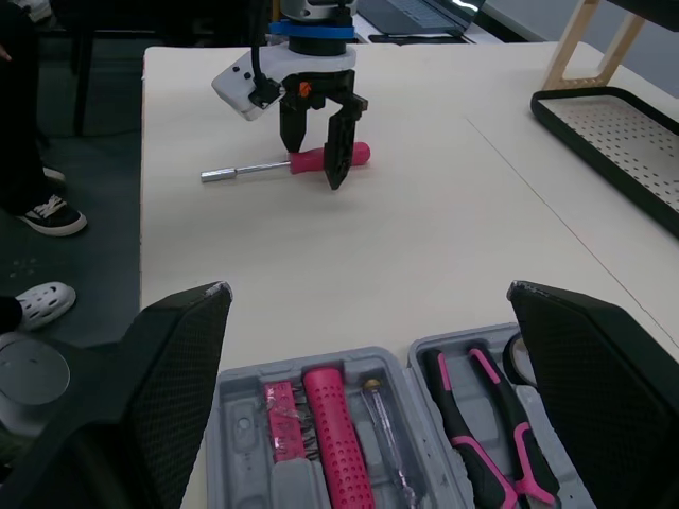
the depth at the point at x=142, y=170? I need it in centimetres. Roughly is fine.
Its depth is about 42 cm.

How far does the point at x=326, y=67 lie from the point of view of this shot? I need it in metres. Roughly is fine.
Maybe 0.33 m.

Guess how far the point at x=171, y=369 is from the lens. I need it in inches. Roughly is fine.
Depth: 3 in.

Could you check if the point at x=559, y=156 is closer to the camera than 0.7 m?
yep

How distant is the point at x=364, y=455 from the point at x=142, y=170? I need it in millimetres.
Roughly 347 mm in a straight line.

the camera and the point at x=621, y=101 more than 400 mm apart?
yep

